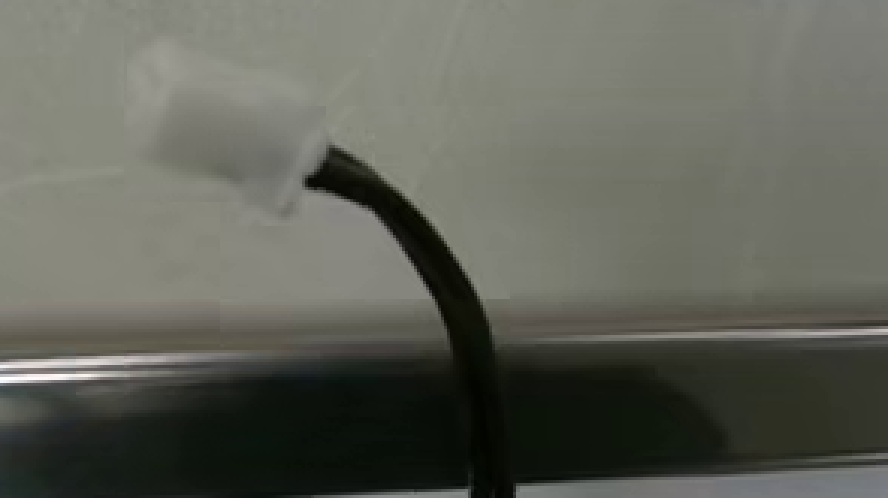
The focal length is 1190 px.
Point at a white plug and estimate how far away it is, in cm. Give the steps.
Location: (264, 137)
Endpoints: (129, 76), (321, 165)
Size in the image = sqrt((321 - 129)**2 + (165 - 76)**2) = 212 px
True size ~ 1.9 cm
Depth = focal length * true size / size in the image = 1190 * 1.9 / 212 = 10.7 cm
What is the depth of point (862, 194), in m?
0.118
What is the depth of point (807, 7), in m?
0.112
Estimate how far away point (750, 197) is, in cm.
11.7
